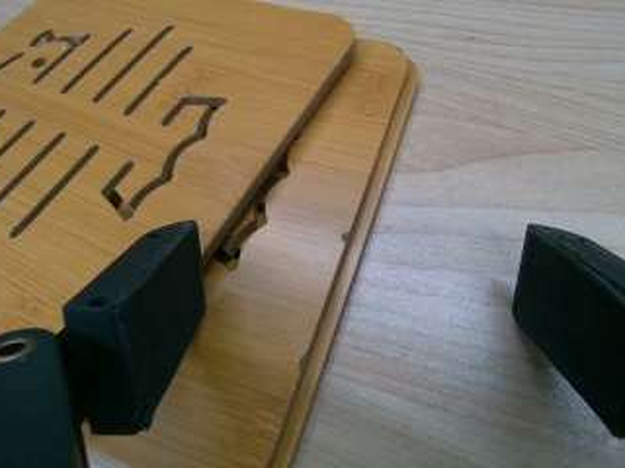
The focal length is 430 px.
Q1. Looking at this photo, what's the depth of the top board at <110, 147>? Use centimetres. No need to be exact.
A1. 13

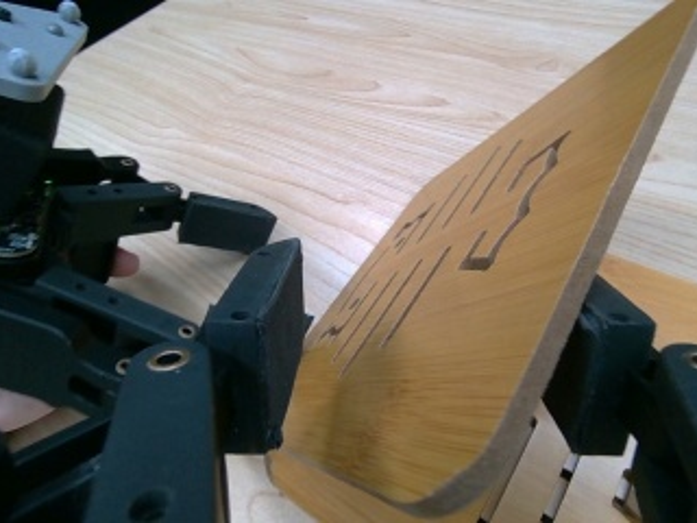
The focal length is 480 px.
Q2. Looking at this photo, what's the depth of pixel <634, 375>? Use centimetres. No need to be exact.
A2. 7

